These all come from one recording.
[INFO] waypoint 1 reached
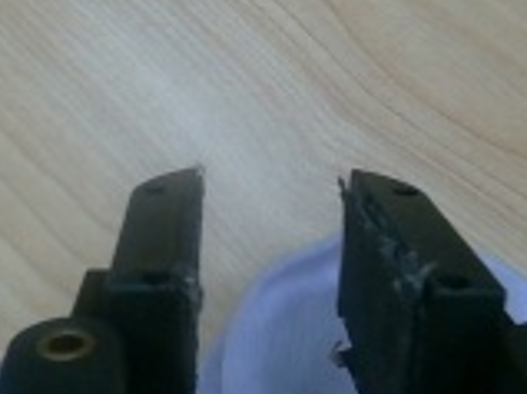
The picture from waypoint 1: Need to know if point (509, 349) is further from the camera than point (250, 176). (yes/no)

no

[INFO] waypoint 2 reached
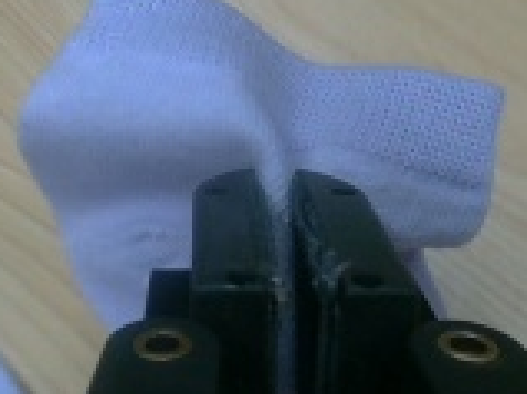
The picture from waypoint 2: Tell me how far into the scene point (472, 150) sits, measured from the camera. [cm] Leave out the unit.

12.4

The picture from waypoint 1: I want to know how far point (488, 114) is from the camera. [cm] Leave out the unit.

19.9

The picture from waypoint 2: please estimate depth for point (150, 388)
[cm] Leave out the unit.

6.4

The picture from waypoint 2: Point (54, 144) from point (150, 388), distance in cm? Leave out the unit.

5.2

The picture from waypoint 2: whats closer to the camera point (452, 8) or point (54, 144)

point (54, 144)

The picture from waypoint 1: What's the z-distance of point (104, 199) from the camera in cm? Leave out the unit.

17.8

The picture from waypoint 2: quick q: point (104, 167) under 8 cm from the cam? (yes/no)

no

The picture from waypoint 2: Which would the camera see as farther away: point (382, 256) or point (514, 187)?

point (514, 187)

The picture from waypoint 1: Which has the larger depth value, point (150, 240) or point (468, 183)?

point (468, 183)

